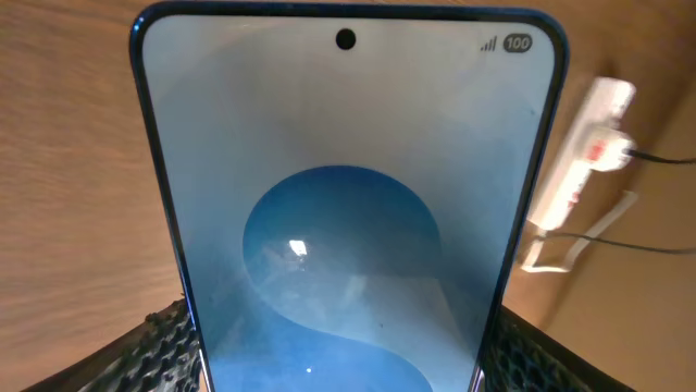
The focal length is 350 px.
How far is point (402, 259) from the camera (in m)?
0.077
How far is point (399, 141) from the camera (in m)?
0.067
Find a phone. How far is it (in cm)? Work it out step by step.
Location: (349, 119)
Edge pixels: (162, 196), (528, 201)
Apparent size = √((528 − 162)² + (201 − 196)²) = 366 px
Actual size ≈ 7.5 cm
Distance from the camera = focal length × actual size / apparent size = 350 × 7.5 / 366 = 7.2 cm
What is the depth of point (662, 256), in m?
0.709
